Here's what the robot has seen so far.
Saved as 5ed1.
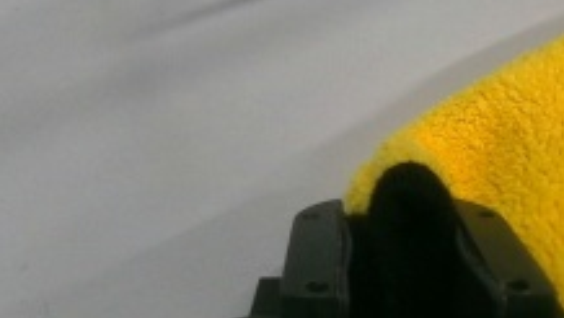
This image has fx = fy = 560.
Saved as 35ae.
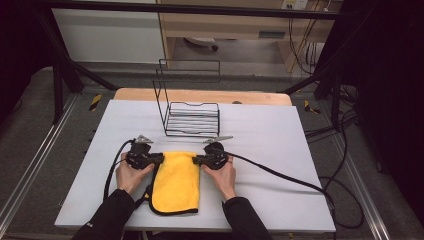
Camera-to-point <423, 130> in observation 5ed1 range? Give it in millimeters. 101
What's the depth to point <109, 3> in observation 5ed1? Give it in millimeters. 143
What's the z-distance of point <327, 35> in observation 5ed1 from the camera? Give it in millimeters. 144
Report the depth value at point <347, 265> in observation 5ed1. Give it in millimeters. 83
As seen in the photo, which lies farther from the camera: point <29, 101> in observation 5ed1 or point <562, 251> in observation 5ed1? point <29, 101> in observation 5ed1
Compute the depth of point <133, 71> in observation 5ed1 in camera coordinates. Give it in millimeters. 135
